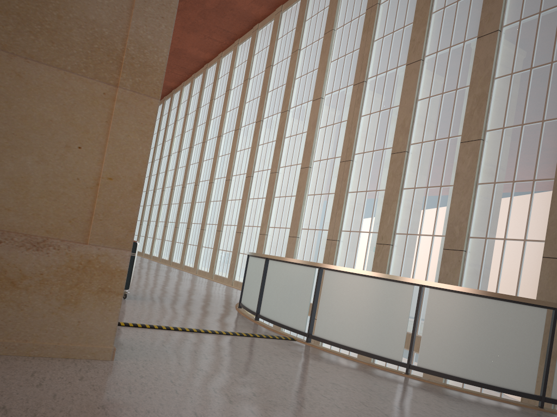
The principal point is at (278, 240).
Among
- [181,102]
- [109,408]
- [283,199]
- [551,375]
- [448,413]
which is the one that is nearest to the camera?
[109,408]

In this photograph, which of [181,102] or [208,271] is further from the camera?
[181,102]

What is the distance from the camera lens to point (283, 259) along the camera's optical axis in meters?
11.7

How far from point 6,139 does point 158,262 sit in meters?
30.3

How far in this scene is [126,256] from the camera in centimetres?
635

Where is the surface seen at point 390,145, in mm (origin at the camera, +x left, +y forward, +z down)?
(-4366, 18803, -3708)

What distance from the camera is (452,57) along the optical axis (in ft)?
54.9

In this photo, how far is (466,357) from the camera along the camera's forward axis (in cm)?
836

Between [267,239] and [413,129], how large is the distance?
433 inches

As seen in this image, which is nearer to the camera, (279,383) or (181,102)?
(279,383)

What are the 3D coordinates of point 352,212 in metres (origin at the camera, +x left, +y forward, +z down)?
(-3.09, 20.18, -1.18)

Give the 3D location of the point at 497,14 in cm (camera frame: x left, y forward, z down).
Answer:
(-691, 1515, -711)

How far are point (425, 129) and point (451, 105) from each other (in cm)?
122

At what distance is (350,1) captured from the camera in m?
23.2

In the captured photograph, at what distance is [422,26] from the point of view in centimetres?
1812

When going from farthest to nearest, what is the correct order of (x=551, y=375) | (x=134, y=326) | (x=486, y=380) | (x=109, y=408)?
(x=551, y=375)
(x=134, y=326)
(x=486, y=380)
(x=109, y=408)

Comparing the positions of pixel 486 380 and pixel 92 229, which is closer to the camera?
pixel 92 229

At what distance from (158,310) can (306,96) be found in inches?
678

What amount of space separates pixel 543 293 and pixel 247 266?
808 centimetres

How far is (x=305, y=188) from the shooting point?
23559 millimetres

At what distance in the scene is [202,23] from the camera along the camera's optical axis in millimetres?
34112

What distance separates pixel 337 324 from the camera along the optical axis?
9.92 meters

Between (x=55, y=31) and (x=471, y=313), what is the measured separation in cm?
763
